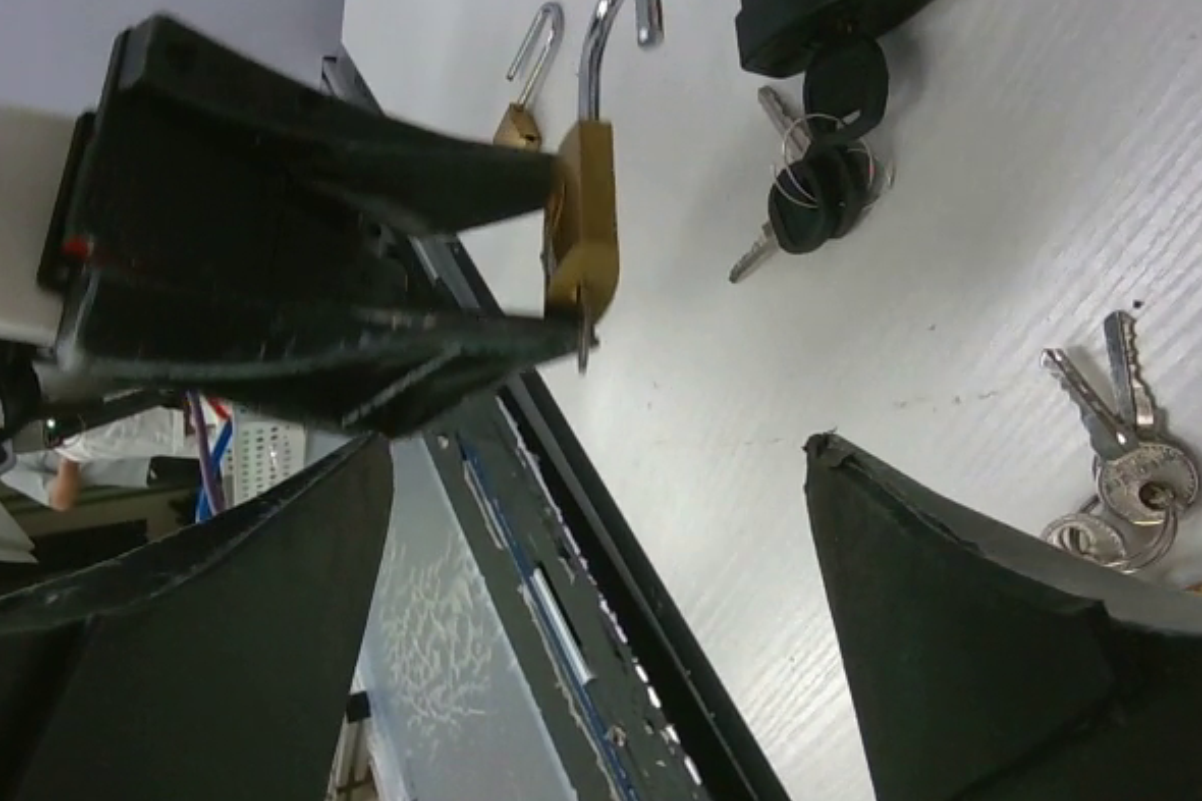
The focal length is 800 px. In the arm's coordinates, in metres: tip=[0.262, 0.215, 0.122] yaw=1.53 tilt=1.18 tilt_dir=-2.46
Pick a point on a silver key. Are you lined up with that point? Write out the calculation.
Silver key: at (1111, 439)
Where the gripper would land if lowered vertically: (966, 394)
Offset right in the image ≈ 0.038 m
Offset up in the image ≈ -0.003 m
Image right, in the arm's axes = (cos(yaw), sin(yaw)) = (cos(1.53), sin(1.53)) = (0.041, 0.999)
Image up, in the arm's axes = (-sin(yaw), cos(yaw)) = (-0.999, 0.041)
Move = offset right × image right + offset up × image up = 0.038 × (0.041, 0.999) + (-0.003) × (-0.999, 0.041) = (0.005, 0.038) m
Goal = tip + move = (0.262, 0.215) + (0.005, 0.038) = (0.267, 0.253) m
Length of the move = √(0.005² + 0.038²) = 0.038 m
Lined up (within 0.02 m)? 0.038 ≥ 0.02, so no
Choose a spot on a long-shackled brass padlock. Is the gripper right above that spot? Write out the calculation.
Long-shackled brass padlock: at (581, 249)
Where the gripper would land if lowered vertically: (966, 394)
Offset right in the image ≈ -0.038 m
Offset up in the image ≈ 0.037 m
Image right, in the arm's axes = (cos(yaw), sin(yaw)) = (cos(1.53), sin(1.53)) = (0.041, 0.999)
Image up, in the arm's axes = (-sin(yaw), cos(yaw)) = (-0.999, 0.041)
Move = offset right × image right + offset up × image up = -0.038 × (0.041, 0.999) + 0.037 × (-0.999, 0.041) = (-0.039, -0.036) m
Goal = tip + move = (0.262, 0.215) + (-0.039, -0.036) = (0.223, 0.179) m
Length of the move = √((-0.039)² + (-0.036)²) = 0.053 m
Lined up (within 0.02 m)? 0.053 ≥ 0.02, so no
